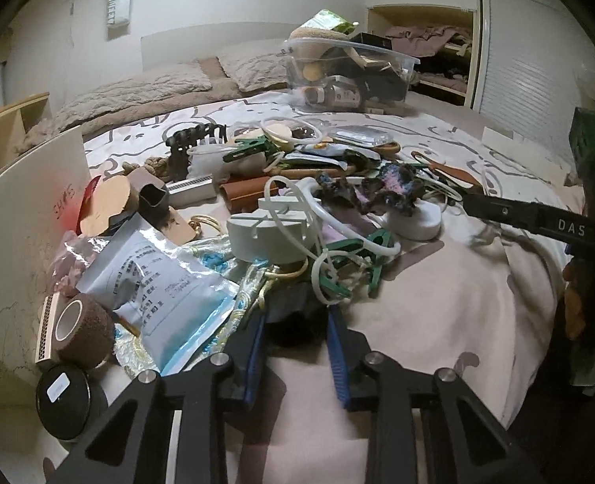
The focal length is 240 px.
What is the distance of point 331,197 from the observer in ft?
0.59

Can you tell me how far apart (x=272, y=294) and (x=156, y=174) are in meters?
0.24

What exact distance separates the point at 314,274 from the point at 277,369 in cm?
5.0

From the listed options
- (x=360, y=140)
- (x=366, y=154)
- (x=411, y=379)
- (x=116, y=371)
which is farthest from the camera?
(x=360, y=140)

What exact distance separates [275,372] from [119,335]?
3.69 inches

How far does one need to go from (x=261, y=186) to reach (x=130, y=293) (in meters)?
0.14

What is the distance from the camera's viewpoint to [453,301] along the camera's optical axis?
12.6 centimetres

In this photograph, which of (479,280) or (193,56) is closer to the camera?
(479,280)

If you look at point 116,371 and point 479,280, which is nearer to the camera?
point 116,371

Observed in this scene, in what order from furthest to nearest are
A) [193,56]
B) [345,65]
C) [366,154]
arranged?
[193,56]
[345,65]
[366,154]

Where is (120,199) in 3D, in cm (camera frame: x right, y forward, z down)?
(-15.1, 16.6, -3.8)

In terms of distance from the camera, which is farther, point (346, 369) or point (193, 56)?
point (193, 56)

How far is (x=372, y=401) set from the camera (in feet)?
0.20

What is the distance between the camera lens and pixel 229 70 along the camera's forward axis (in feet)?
2.70

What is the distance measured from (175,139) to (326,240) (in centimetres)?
20.7

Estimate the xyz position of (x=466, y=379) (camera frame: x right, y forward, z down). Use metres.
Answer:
(0.090, 0.089, 0.071)

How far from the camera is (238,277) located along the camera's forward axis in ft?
0.46

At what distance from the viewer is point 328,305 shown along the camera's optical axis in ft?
0.39

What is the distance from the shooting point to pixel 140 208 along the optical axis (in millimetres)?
166

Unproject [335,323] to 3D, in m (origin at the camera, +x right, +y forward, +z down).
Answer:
(0.016, 0.099, 0.035)

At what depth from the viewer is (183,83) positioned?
0.67 m

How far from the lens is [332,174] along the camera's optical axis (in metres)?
0.22

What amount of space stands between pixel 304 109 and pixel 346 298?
585 mm
